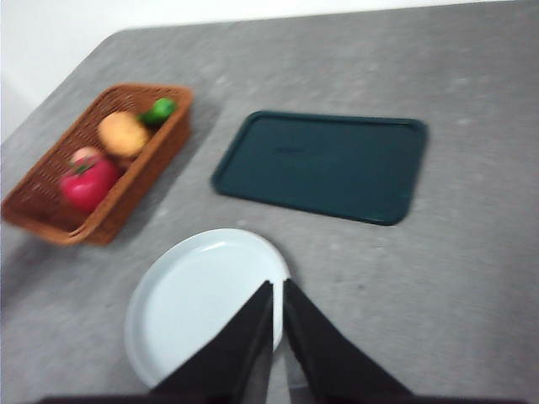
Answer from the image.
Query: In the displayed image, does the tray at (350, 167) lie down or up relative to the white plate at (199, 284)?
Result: Up
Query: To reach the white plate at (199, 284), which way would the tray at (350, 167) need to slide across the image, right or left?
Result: Left
